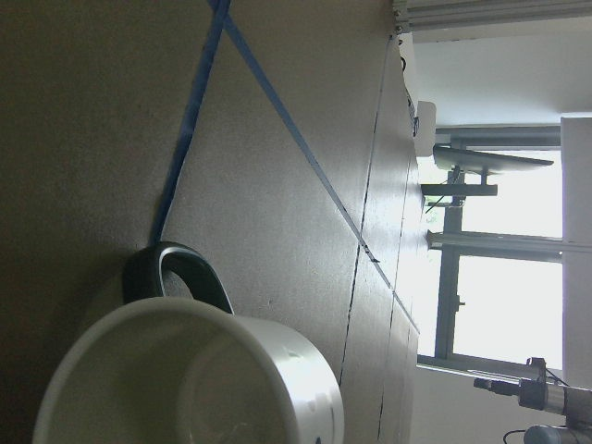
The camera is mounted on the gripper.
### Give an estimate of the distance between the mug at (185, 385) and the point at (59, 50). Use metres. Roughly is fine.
0.15 m.

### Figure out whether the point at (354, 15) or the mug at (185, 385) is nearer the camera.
The mug at (185, 385).

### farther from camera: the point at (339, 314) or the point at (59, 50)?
The point at (339, 314).

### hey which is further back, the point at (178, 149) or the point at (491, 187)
The point at (491, 187).

